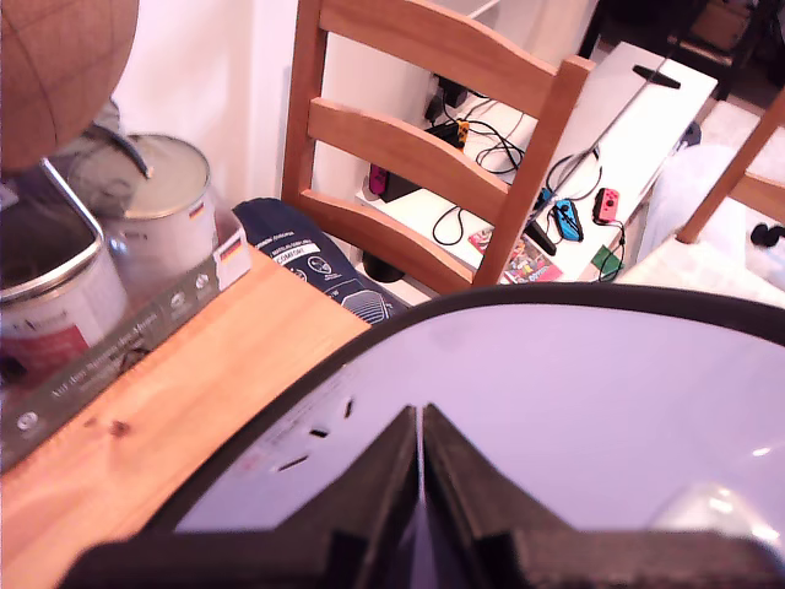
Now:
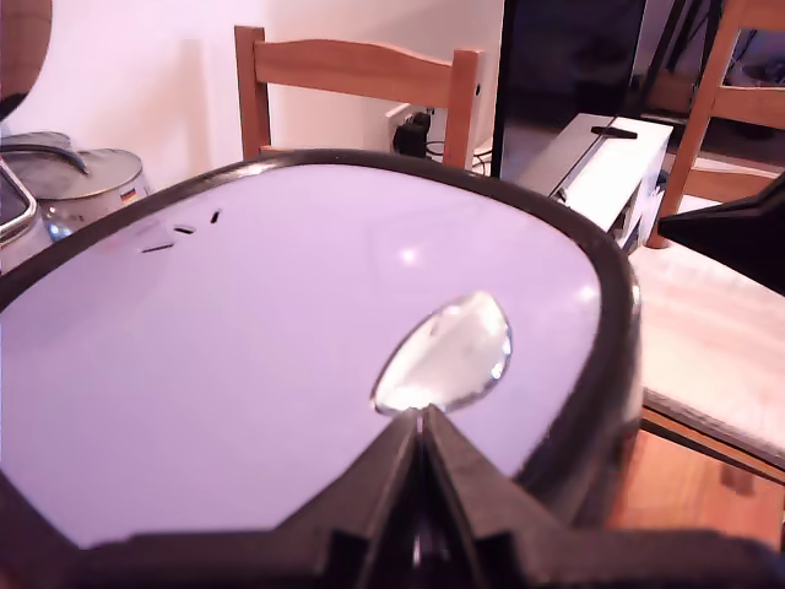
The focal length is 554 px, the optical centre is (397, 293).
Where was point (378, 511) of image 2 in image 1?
on the gripper
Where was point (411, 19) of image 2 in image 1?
out of view
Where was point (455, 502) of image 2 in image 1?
on the gripper
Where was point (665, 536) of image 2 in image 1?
on the gripper
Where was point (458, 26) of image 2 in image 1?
out of view
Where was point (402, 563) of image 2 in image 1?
on the gripper
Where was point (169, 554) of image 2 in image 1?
on the gripper
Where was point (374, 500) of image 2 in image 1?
on the gripper
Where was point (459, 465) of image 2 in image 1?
on the gripper
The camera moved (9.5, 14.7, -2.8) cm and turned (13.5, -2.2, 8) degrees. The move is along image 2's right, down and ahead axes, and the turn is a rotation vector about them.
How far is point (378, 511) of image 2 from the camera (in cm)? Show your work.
Same point in image 1: it moves with the camera, so can't triangulate
Depth ≈ 8.4 cm
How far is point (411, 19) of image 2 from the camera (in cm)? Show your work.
Same point in image 1: out of view, so can't triangulate
Depth ≈ 114.0 cm
